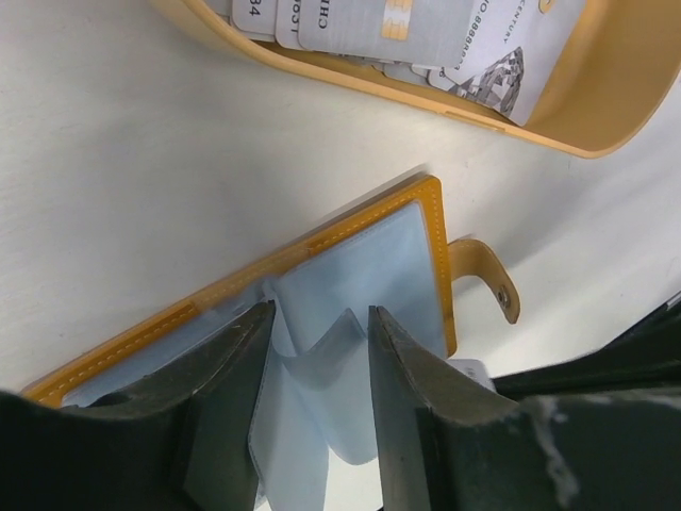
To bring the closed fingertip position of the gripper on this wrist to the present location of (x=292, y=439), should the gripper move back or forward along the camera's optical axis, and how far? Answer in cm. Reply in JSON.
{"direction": "forward", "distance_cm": 2.8}

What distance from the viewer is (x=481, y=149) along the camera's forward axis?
19.4 centimetres

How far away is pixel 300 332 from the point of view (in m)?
0.165

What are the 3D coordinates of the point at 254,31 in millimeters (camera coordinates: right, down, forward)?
(-19, -51, 105)

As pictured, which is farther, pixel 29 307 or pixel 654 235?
pixel 654 235

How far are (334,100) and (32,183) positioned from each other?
0.088m

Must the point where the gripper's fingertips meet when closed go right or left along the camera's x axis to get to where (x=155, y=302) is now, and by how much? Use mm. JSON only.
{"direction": "left", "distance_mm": 52}

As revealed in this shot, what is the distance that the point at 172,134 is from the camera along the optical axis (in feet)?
0.412

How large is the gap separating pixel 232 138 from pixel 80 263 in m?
0.055

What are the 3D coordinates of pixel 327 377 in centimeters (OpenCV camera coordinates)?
(-0.5, 4.6, 17.5)

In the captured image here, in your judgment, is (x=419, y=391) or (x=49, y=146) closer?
(x=419, y=391)

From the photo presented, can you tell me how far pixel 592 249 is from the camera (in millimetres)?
285

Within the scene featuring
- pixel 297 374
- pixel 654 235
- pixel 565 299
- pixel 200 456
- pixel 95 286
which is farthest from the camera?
pixel 654 235

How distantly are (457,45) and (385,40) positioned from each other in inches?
1.03

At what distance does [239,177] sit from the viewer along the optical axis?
0.464ft

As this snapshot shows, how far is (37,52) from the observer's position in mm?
102

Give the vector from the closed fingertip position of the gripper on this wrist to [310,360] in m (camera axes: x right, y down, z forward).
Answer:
(-0.006, 0.020, 0.021)

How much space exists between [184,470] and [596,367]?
14.6 cm

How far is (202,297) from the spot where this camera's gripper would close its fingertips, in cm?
4.0

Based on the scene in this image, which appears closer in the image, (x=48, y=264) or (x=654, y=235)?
(x=48, y=264)

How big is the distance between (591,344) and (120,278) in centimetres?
34.1

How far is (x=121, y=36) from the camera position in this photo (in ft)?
0.359

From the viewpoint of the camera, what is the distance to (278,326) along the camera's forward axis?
0.160 meters

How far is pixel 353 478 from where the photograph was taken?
0.250 m

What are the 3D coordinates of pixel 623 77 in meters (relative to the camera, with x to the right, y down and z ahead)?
(0.108, -0.068, 0.177)

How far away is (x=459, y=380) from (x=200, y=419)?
1.82 inches

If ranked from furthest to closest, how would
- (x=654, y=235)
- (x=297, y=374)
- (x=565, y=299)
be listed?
(x=654, y=235), (x=565, y=299), (x=297, y=374)
